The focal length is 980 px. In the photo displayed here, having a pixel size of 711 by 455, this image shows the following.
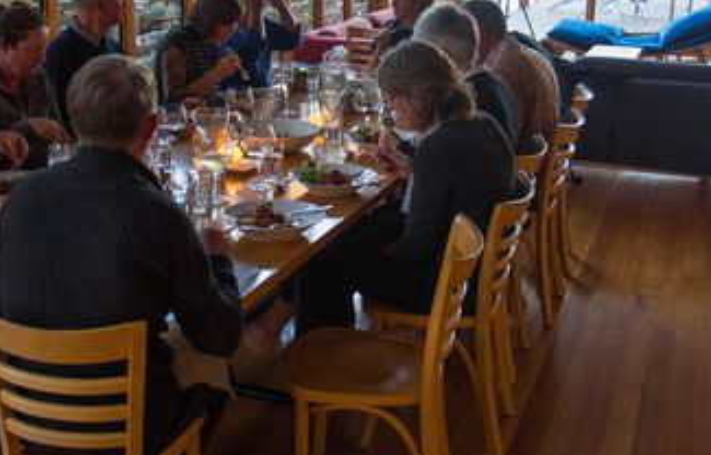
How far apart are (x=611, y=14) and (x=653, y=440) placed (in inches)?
433

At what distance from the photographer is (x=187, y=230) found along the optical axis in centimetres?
202

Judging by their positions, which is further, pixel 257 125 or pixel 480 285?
pixel 257 125

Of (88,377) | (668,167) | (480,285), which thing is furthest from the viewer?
(668,167)

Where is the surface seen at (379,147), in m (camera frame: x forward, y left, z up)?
(3.37, -0.08, 0.28)

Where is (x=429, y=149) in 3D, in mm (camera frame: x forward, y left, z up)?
(2824, -212, 225)

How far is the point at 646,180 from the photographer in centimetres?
624

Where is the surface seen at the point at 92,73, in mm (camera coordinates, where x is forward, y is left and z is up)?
(2009, 545, 320)

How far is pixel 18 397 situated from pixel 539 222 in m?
2.37

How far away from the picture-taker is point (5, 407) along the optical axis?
210cm

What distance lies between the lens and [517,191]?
301 centimetres

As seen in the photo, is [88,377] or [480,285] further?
[480,285]

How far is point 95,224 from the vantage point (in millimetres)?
1945

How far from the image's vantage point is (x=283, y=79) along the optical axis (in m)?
4.82

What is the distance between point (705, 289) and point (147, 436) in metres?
3.04

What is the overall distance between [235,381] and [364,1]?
695cm

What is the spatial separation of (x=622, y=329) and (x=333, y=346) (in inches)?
67.0

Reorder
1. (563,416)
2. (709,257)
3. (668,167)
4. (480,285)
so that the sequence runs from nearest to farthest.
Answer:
(480,285), (563,416), (709,257), (668,167)

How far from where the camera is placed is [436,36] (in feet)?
11.5

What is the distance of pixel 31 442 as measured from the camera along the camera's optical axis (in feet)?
7.21

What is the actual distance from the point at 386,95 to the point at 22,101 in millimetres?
1298

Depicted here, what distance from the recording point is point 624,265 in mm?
4741

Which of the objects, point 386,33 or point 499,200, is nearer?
point 499,200
